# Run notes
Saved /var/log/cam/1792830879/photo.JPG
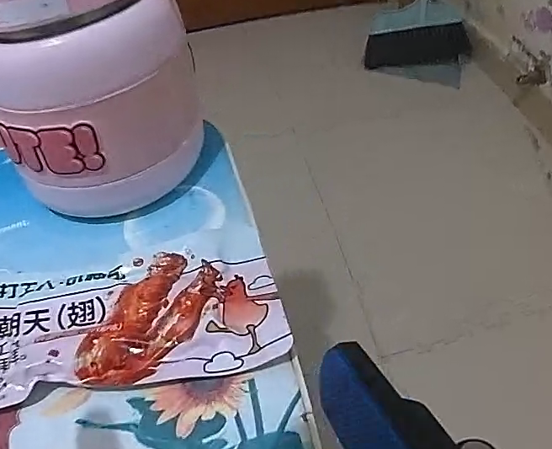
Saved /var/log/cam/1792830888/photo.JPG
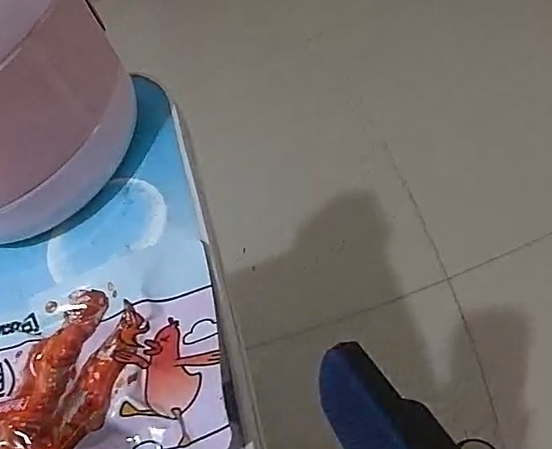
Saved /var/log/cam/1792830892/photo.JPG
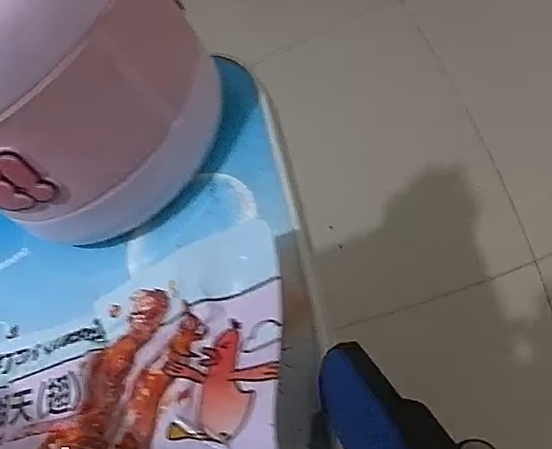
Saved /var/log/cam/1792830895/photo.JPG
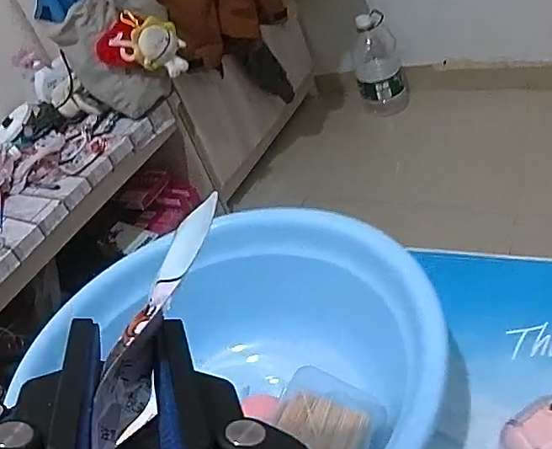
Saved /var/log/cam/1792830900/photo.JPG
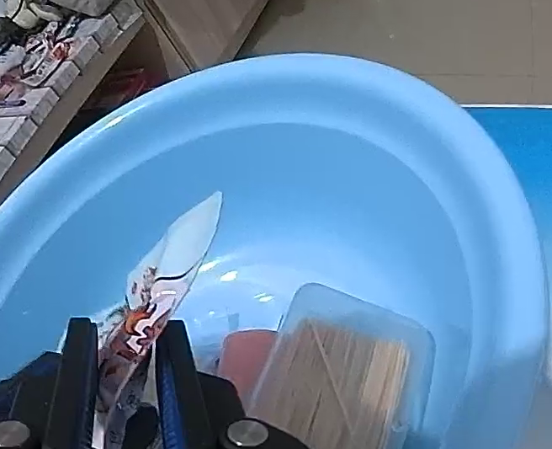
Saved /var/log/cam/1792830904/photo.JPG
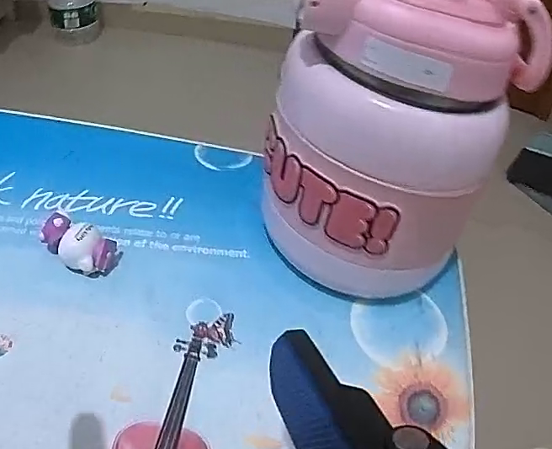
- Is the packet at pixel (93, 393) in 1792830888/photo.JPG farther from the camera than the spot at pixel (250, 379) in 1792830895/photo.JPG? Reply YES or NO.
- NO
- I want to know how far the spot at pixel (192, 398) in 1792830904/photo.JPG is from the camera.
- ~0.19 m
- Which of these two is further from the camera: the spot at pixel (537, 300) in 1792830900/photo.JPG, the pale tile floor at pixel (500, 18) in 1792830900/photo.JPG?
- the pale tile floor at pixel (500, 18) in 1792830900/photo.JPG
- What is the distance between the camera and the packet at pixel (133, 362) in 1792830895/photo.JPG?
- ~0.11 m
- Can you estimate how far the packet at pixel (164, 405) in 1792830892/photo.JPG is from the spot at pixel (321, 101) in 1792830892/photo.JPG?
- ~0.87 m
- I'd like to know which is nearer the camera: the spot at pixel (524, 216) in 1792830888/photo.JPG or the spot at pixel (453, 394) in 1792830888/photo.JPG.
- the spot at pixel (453, 394) in 1792830888/photo.JPG
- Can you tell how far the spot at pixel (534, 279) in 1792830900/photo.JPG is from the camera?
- ~0.12 m
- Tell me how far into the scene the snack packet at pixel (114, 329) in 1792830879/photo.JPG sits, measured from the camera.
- ~0.19 m
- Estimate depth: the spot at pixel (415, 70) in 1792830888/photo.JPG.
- ~0.94 m
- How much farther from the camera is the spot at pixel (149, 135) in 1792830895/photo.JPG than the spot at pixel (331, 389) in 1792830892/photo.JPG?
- 1.05 m
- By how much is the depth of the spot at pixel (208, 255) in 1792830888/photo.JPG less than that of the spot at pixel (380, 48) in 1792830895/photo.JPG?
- 1.42 m
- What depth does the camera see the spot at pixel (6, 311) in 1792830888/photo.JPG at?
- ~0.17 m
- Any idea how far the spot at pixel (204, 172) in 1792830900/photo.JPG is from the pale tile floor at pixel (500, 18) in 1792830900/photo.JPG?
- ~1.17 m
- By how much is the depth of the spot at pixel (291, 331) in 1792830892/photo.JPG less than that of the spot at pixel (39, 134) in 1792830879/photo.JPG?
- 0.06 m
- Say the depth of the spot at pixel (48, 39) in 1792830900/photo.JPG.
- ~0.98 m
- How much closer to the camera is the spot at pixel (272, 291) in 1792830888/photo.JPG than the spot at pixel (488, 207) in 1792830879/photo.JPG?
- 0.21 m
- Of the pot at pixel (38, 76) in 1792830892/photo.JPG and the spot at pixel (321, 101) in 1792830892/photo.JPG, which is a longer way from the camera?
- the spot at pixel (321, 101) in 1792830892/photo.JPG
